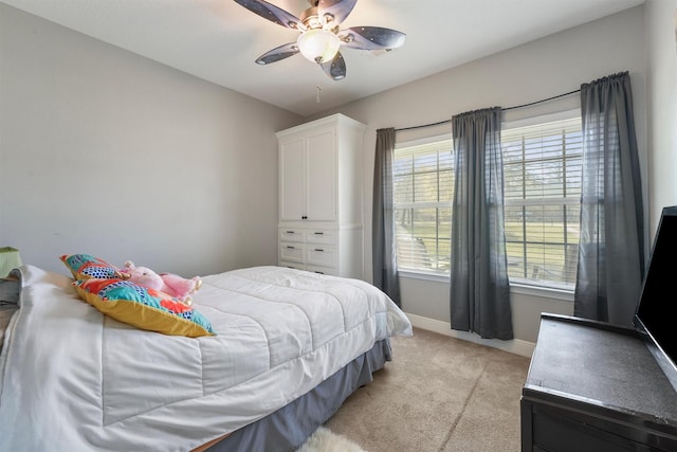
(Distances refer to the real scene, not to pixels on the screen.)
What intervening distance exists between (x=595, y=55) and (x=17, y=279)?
381cm

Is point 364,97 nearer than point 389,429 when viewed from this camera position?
No

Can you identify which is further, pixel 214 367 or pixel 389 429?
pixel 389 429

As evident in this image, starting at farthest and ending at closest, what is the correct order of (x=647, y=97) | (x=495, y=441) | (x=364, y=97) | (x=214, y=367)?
(x=364, y=97)
(x=647, y=97)
(x=495, y=441)
(x=214, y=367)

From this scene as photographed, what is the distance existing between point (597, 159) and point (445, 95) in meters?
1.38

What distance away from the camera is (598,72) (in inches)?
82.0

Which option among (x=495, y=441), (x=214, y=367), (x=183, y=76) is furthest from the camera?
(x=183, y=76)

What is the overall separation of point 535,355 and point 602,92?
2.06 meters

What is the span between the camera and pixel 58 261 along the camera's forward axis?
2148 millimetres

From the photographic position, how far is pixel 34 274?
1306 millimetres

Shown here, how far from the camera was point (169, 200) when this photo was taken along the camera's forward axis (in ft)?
8.90

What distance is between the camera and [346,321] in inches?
67.0

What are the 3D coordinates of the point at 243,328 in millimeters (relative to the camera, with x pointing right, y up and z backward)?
(-428, -464, -1275)

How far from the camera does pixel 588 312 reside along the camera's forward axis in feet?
6.70

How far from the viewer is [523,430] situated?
86cm

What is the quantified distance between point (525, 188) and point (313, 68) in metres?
2.23

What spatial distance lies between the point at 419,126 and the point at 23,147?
3263 mm

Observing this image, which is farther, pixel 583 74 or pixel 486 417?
pixel 583 74

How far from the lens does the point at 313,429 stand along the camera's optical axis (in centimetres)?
149

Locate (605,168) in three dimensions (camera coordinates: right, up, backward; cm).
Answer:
(188, 40, -198)

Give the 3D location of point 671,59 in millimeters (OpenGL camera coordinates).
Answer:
(1611, 804, -1366)

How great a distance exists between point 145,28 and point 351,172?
2178mm

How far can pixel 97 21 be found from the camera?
6.89 feet
